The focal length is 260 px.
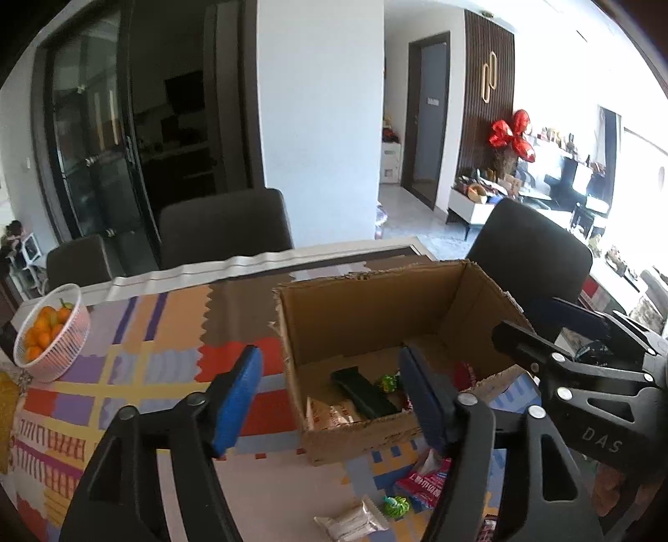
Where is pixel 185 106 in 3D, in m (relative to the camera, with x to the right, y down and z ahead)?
(-1.849, -2.259, 2.302)

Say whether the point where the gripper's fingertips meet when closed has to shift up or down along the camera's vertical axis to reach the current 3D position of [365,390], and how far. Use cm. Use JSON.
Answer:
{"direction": "down", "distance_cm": 9.6}

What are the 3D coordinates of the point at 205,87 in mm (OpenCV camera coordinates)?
(-685, -1076, 969)

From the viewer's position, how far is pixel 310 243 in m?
1.44

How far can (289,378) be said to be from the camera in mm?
169

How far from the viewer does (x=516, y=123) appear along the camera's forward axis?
1677 millimetres

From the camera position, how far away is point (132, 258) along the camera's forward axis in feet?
4.51

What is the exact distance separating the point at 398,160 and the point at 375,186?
7.502 ft

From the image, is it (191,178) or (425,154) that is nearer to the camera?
(191,178)

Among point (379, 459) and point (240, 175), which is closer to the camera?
point (379, 459)

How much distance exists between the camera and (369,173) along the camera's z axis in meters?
1.26

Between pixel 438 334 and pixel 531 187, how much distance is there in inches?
138.95

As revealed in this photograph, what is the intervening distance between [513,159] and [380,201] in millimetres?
1614

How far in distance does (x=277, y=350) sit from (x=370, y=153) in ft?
3.80

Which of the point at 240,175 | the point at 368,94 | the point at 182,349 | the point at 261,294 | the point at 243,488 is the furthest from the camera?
the point at 240,175

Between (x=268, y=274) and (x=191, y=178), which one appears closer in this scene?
(x=268, y=274)

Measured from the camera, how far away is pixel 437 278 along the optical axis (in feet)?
0.93

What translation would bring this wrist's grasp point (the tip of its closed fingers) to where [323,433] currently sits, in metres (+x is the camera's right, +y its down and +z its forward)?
(-0.004, 0.058, 0.009)

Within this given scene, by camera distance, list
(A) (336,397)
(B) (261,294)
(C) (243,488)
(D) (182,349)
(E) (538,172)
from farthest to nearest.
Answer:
1. (E) (538,172)
2. (B) (261,294)
3. (D) (182,349)
4. (A) (336,397)
5. (C) (243,488)

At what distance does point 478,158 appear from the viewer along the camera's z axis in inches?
79.05

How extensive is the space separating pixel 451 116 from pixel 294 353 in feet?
8.62

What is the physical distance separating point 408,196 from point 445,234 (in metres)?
1.04

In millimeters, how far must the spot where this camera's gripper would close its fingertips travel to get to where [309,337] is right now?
172

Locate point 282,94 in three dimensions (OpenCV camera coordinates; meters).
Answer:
(-0.219, -0.859, 0.914)

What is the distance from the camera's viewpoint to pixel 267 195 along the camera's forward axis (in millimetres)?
637

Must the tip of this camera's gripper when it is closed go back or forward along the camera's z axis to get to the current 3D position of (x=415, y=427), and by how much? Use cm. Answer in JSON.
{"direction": "forward", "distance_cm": 5.8}

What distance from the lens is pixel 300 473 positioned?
0.23 m
